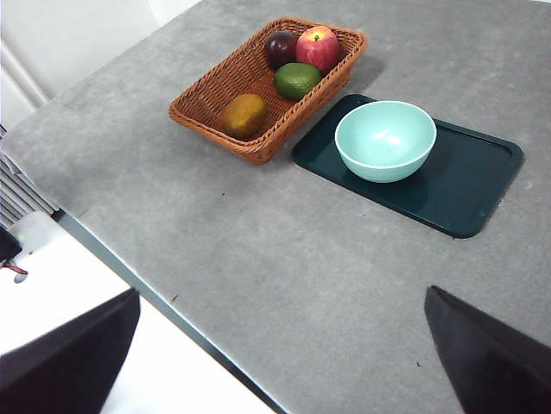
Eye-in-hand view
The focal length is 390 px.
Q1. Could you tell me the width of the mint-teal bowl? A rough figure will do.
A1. Looks like 5 inches.

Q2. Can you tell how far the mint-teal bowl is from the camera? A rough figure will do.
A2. Depth: 21 inches.

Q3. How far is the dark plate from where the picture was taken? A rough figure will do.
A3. Close to 19 inches.

